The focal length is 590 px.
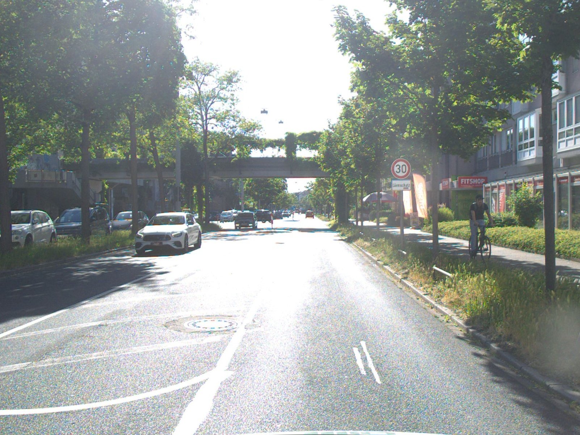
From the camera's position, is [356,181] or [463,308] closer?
[463,308]

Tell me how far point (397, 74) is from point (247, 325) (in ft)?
23.1

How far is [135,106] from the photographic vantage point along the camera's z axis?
26218 millimetres

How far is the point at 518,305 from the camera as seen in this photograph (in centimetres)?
693

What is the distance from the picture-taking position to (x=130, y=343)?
685cm

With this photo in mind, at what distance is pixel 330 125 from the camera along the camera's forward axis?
130 ft

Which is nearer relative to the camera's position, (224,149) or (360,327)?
(360,327)

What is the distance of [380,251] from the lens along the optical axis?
68.8ft

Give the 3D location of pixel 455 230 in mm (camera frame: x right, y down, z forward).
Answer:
(8244, 626, 28739)

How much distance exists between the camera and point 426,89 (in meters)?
14.3

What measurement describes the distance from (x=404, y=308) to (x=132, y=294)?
16.7ft

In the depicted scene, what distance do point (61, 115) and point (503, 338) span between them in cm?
2102

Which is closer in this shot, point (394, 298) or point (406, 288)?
point (394, 298)

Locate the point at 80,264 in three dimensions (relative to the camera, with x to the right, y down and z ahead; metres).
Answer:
(-6.70, 1.44, 19.13)

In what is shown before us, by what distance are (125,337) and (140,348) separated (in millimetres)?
643

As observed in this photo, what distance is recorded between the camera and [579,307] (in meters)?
6.83

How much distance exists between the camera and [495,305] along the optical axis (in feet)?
28.1

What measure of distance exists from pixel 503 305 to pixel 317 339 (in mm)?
3086

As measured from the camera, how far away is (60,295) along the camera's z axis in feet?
37.3

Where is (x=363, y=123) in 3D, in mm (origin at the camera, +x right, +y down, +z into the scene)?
(2567, -3098, 20208)

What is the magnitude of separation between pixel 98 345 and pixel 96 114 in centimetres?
1990

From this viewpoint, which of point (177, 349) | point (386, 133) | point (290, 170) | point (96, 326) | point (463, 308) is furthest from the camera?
point (290, 170)

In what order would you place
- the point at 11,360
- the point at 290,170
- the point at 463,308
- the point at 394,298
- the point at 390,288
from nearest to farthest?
the point at 11,360 → the point at 463,308 → the point at 394,298 → the point at 390,288 → the point at 290,170
